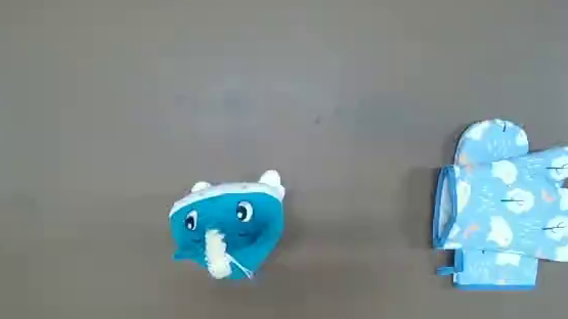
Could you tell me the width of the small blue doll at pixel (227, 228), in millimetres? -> Approx. 135 millimetres
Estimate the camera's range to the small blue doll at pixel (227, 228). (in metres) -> Approx. 0.431 metres
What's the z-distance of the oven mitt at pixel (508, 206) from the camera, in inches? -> Approx. 22.9 inches
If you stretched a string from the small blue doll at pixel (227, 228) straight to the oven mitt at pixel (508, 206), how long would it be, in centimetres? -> Approx. 43.2 centimetres
